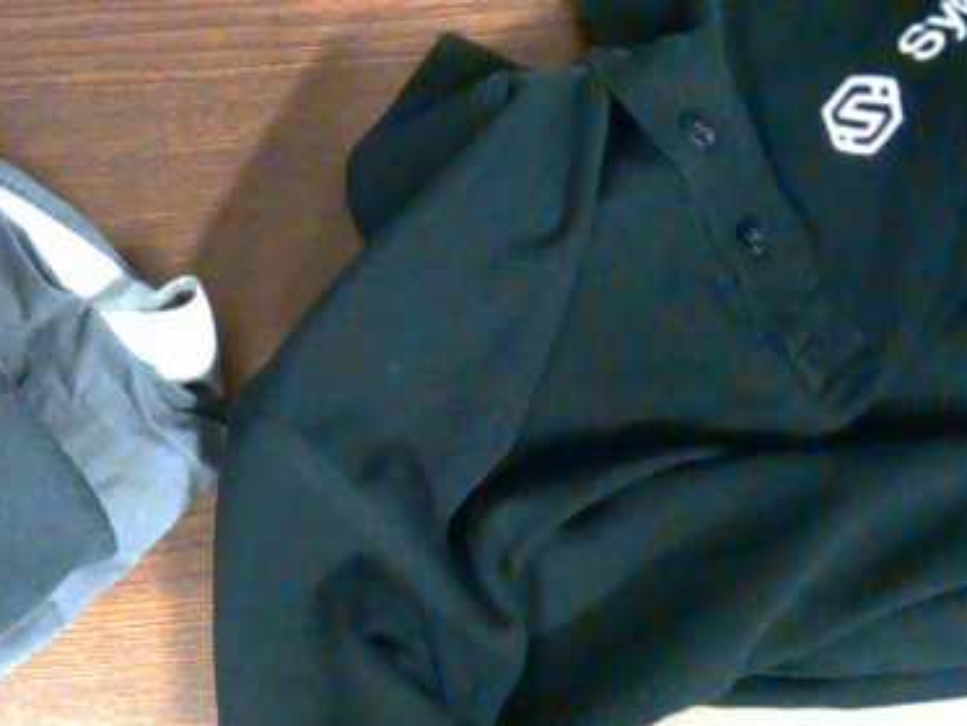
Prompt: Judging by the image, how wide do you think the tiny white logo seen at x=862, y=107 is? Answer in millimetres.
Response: 24 mm

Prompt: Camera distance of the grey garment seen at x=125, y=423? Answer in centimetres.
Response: 25.8 cm

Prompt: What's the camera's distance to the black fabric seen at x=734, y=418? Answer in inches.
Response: 11.0 in

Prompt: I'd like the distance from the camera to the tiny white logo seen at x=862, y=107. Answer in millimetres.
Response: 259 mm

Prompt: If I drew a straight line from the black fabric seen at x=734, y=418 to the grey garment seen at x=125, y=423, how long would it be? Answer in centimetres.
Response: 19.6 cm

